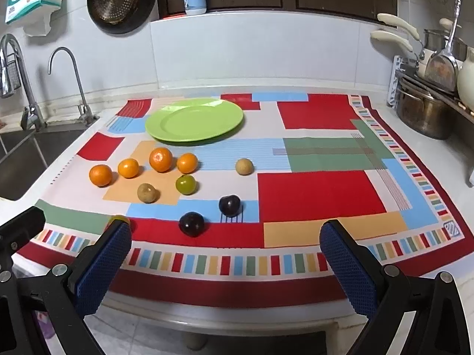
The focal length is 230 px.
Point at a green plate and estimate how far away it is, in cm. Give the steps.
Location: (195, 119)
Endpoints: (144, 126), (244, 114)
Size in pixels = sqrt((244 - 144)^2 + (126 - 114)^2) = 101 px
Actual size: about 22.0 cm
Depth = focal length * actual size / size in pixels = 230 * 22.0 / 101 = 50.1 cm
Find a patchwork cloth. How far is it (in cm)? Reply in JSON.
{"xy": [319, 194], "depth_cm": 30.4}
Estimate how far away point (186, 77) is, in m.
0.623
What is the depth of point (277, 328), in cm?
16.0
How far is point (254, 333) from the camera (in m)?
0.163
